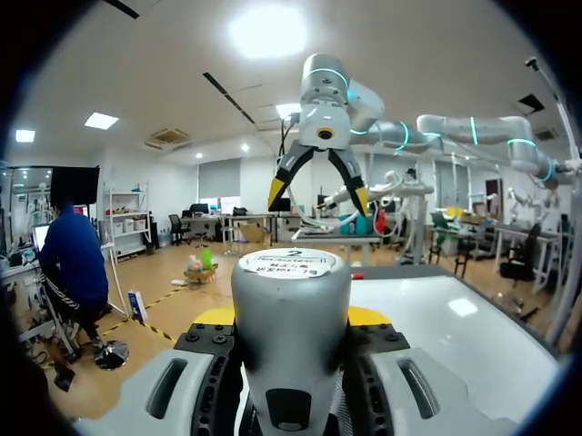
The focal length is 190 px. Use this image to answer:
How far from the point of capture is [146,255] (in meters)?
3.342

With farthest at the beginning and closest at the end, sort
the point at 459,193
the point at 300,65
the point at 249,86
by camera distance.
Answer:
the point at 459,193
the point at 249,86
the point at 300,65

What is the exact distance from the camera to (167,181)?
4365 millimetres

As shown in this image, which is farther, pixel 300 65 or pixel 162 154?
pixel 162 154

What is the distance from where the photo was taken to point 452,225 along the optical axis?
322.7 cm

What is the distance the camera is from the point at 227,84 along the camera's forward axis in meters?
1.916

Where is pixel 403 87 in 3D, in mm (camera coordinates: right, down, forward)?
(1487, -1905, 1844)

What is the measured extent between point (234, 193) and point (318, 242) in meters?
4.357

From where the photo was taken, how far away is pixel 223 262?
332.8 cm

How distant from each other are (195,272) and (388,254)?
11.190ft

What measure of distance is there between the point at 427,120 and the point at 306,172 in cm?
469.4

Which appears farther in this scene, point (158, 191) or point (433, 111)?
point (158, 191)

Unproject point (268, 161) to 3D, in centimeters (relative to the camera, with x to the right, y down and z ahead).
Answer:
(-75.3, -177.2, 511.3)

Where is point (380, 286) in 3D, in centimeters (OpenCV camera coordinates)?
(24.3, 17.7, 49.6)

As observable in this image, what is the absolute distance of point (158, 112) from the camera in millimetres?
2106

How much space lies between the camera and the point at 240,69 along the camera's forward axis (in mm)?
1655

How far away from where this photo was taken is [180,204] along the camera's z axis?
488.4cm

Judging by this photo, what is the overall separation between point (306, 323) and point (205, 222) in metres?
5.590

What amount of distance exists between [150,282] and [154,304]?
28.65 inches

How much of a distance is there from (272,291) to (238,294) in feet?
0.054

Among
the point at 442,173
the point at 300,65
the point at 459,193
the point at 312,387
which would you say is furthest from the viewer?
the point at 442,173

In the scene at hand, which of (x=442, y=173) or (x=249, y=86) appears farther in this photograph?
(x=442, y=173)

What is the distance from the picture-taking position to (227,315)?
8.6 centimetres
